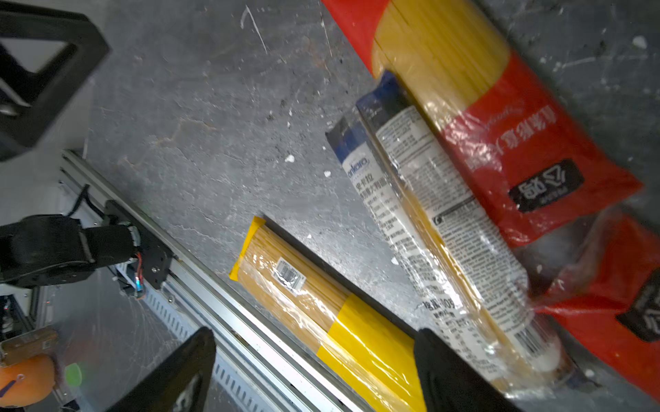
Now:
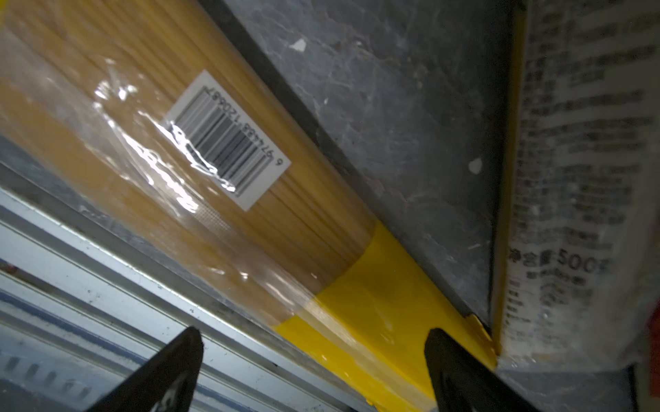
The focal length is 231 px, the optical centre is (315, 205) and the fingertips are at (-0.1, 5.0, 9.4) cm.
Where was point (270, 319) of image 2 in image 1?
[314, 349]
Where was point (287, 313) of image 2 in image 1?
[319, 344]
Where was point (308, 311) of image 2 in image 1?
[325, 342]
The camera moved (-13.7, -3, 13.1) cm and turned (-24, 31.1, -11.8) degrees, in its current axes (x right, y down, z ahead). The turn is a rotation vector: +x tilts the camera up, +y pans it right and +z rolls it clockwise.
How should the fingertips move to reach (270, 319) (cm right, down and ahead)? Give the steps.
Same point in image 1: (314, 349)
Lens distortion: small
Without the rotation = (314, 349) rotated by (24, -31.1, 11.8) degrees = (163, 233)
Shift in x = 163 - 270 = -107 px
Pixels from centre = 163 - 315 = -152 px
Depth = (focal length × move right - pixels from centre × move ahead) / shift = (231 × (-13.7) - (-152) × 13.1) / (-107) = (-3164.7 - (-1991.2)) / (-107) = -1173.5 / (-107) = 11.0 cm
Right of the camera ≈ -2.1 cm
Down from the camera ≈ 5.0 cm
Offset = (right, down, depth) - fingertips = (-2.1, 5.0, 11.0) - (-0.1, 5.0, 9.4) = (-2.0, 0.0, 1.6) cm
If I closed now, would that point be between the fingertips? maybe
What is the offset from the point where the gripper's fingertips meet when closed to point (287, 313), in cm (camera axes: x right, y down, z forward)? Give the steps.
Same point in image 1: (319, 344)
Lens distortion: small
Without the rotation = (319, 344) rotated by (24, -31.1, 11.8) degrees = (169, 229)
Shift in x = 169 - 287 = -118 px
Pixels from centre = 169 - 315 = -146 px
Depth = (focal length × move right - pixels from centre × move ahead) / shift = (231 × (-13.7) - (-146) × 13.1) / (-118) = (-3164.7 - (-1912.6)) / (-118) = -1252.1 / (-118) = 10.6 cm
Right of the camera ≈ -1.3 cm
Down from the camera ≈ 4.6 cm
Offset = (right, down, depth) - fingertips = (-1.3, 4.6, 10.6) - (-0.1, 5.0, 9.4) = (-1.2, -0.4, 1.2) cm
If I closed now, would that point be between the fingertips? maybe
